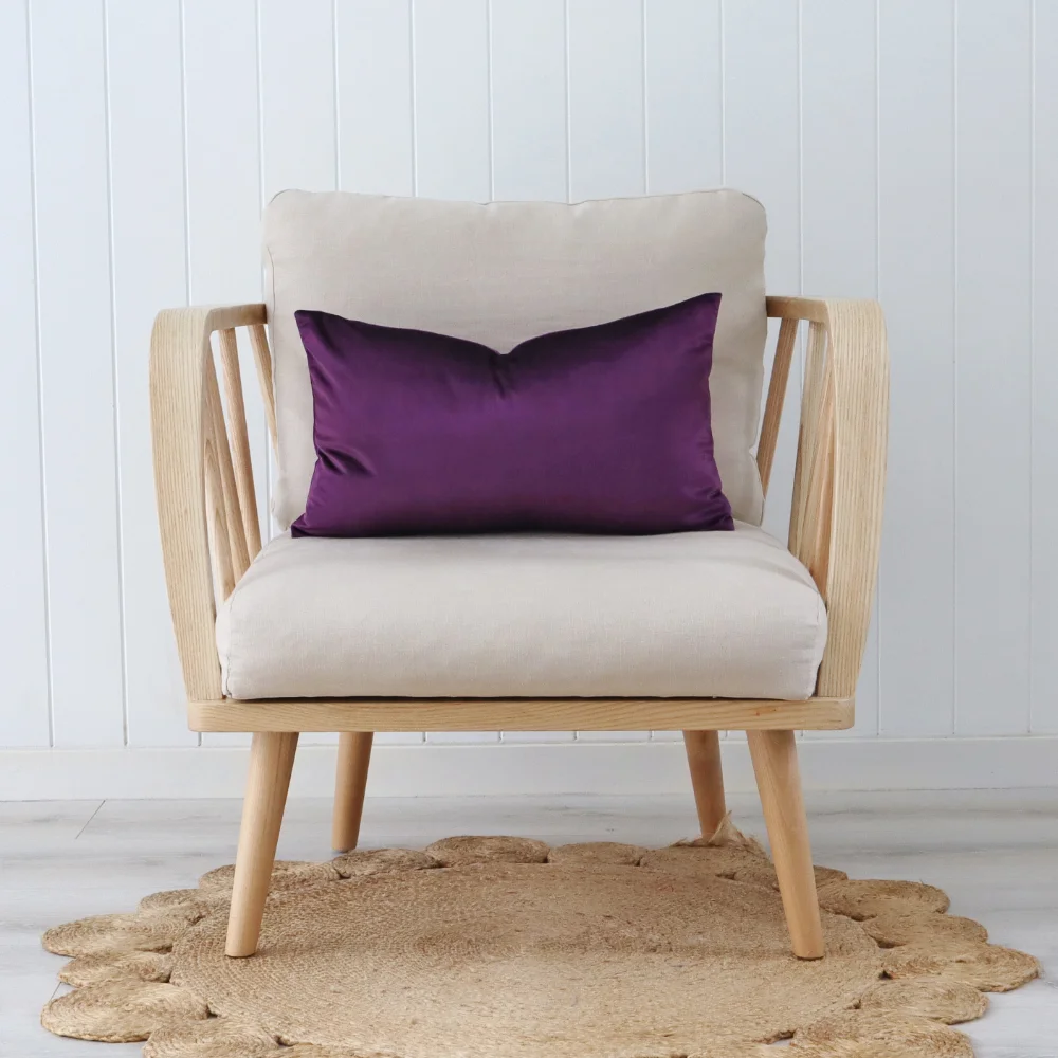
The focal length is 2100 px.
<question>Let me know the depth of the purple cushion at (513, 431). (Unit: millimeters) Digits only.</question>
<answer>2251</answer>
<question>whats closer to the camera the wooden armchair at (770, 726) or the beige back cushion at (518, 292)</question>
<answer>wooden armchair</answer>
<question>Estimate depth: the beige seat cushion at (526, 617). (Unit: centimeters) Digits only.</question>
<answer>206.8</answer>
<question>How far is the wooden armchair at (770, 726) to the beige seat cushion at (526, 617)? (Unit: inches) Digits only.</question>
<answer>10.7</answer>
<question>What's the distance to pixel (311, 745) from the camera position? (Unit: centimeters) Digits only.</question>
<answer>295.4</answer>
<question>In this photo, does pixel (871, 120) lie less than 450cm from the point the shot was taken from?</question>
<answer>Yes</answer>
